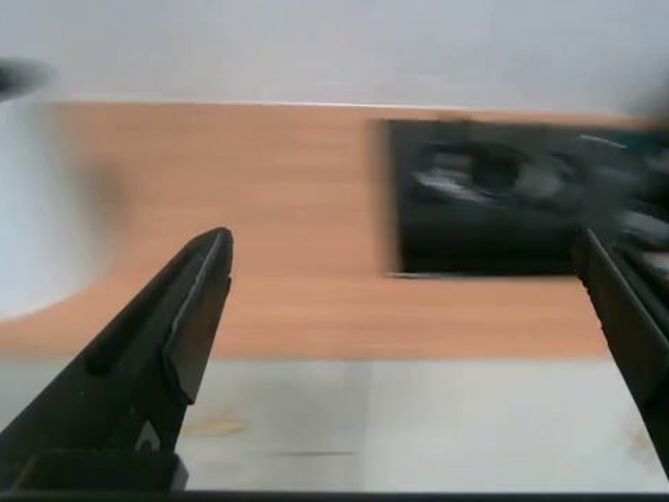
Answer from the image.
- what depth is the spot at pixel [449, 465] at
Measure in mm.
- 577 millimetres
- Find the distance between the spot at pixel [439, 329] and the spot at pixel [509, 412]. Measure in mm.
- 136 millimetres
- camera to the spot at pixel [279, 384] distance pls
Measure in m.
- 0.454 metres
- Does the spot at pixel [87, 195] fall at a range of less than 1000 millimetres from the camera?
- Yes
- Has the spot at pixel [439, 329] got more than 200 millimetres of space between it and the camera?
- Yes
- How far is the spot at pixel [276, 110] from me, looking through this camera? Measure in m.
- 0.847 metres
